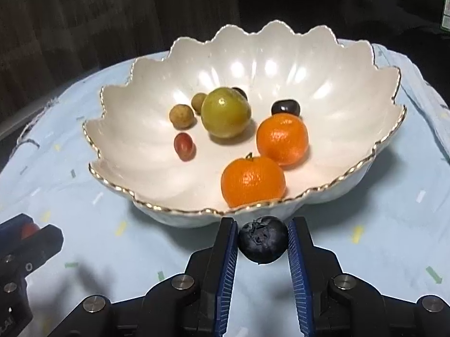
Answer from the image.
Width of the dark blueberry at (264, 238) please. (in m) It's about 0.021 meters across.
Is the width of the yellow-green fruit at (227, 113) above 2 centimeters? yes
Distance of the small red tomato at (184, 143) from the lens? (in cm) 27.0 centimeters, roughly.
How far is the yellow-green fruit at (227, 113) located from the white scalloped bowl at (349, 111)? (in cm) Somewhere around 11.8 centimeters.
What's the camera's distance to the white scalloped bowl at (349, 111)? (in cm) Roughly 27.9 centimeters.
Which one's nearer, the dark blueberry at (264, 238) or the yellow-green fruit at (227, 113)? It's the dark blueberry.
